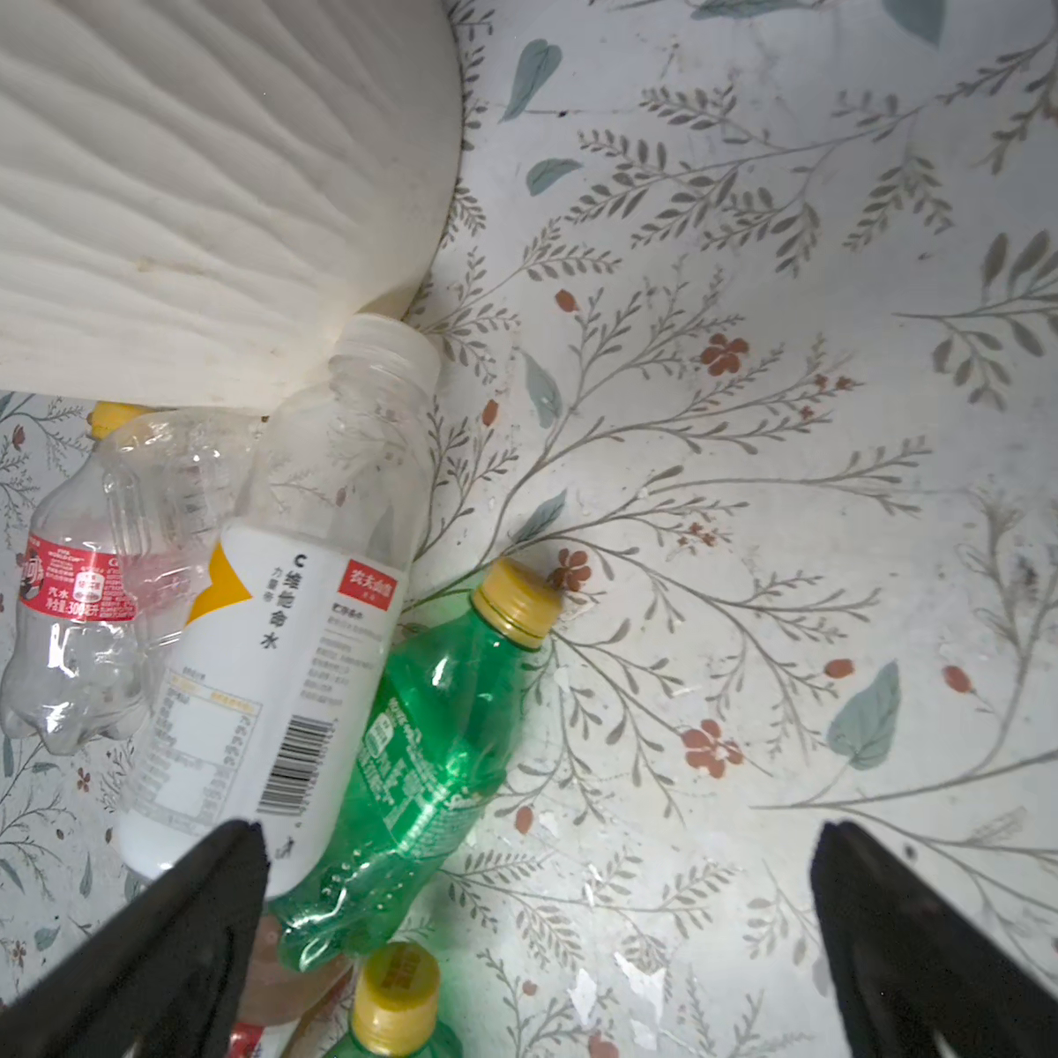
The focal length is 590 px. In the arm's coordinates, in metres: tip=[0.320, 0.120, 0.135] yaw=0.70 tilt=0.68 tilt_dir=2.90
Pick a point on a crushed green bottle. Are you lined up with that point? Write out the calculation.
Crushed green bottle: at (439, 740)
Where the gripper would land, going straight down: (688, 693)
Gap right in the picture ≈ -0.077 m
Gap up in the picture ≈ -0.014 m
Picture right, in the arm's axes = (cos(yaw), sin(yaw)) = (cos(0.70), sin(0.70)) = (0.765, 0.644)
Picture up, in the arm's axes = (-sin(yaw), cos(yaw)) = (-0.644, 0.765)
Move = gap right * picture right + gap up * picture up = -0.077 * (0.765, 0.644) + (-0.014) * (-0.644, 0.765) = (-0.050, -0.060) m
Goal = tip + move = (0.320, 0.120) + (-0.050, -0.060) = (0.270, 0.060) m
Length of the move = sqrt((-0.050)^2 + (-0.060)^2) = 0.078 m
Lined up (within 0.02 m)? 0.078 >= 0.02, so no
